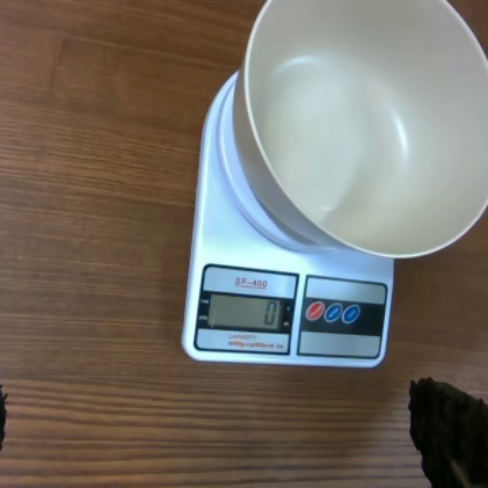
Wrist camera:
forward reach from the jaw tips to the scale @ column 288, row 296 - 18.0cm.
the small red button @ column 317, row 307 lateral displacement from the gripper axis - Right by 6.9cm.
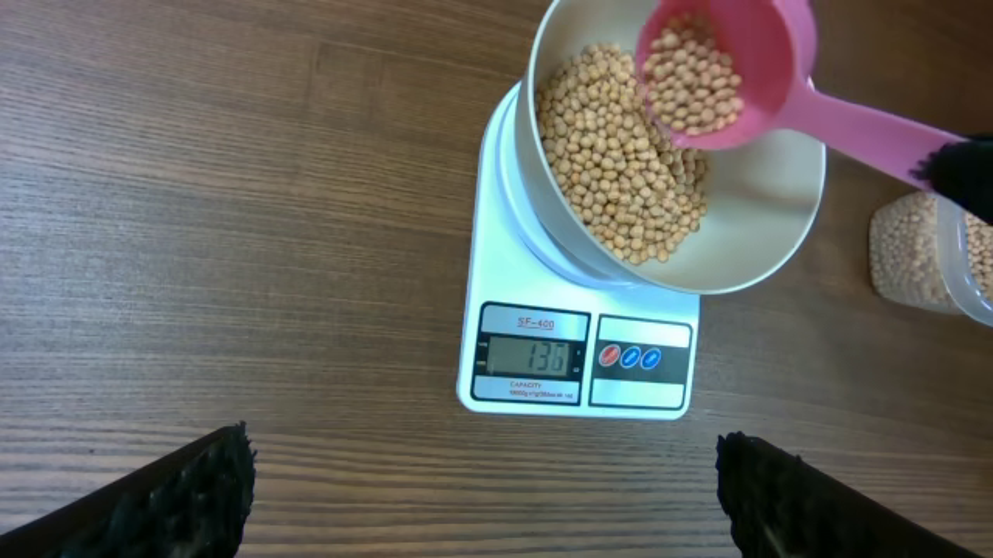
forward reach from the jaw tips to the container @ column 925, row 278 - 24.8cm.
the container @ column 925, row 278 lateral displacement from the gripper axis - Right by 30.3cm.
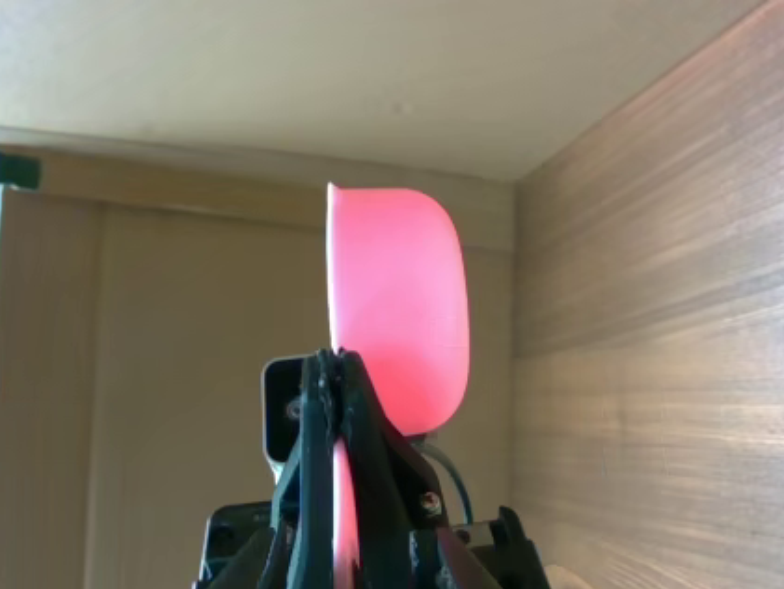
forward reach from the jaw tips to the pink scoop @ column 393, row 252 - 6.9cm.
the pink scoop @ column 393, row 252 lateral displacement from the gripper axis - Right by 0.9cm.
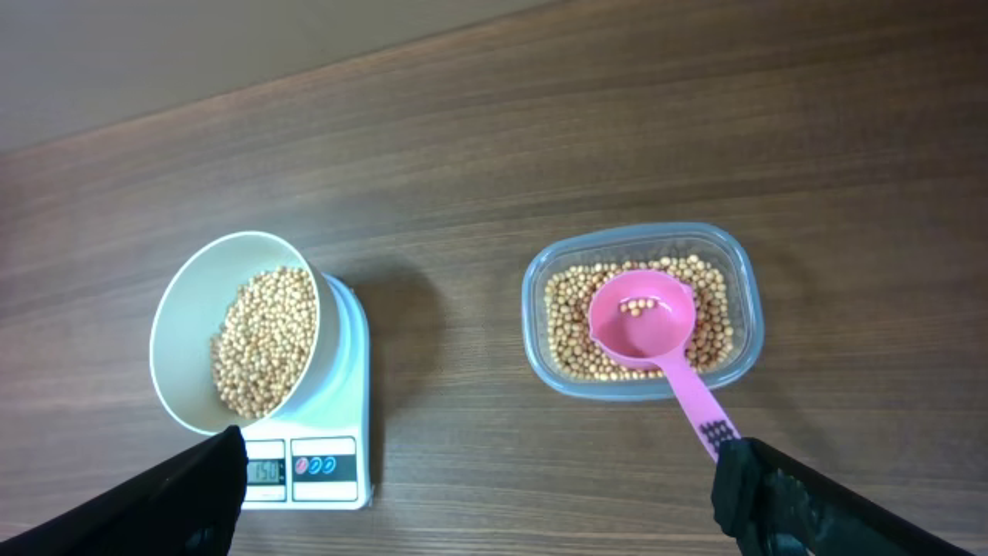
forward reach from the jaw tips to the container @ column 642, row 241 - 27.5cm.
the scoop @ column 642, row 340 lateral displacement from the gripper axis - Right by 11.4cm.
